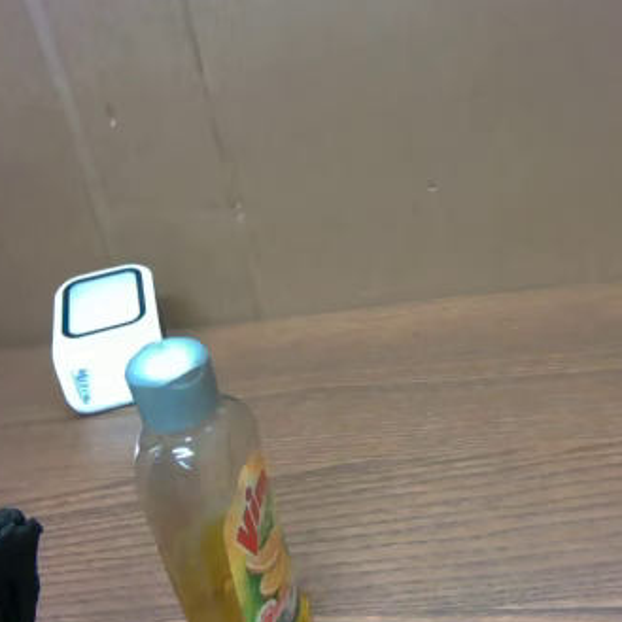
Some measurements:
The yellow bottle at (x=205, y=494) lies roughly 0.151 m from the fingertips.
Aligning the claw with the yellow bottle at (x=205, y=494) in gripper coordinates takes 0.059 m left and 0.085 m down.
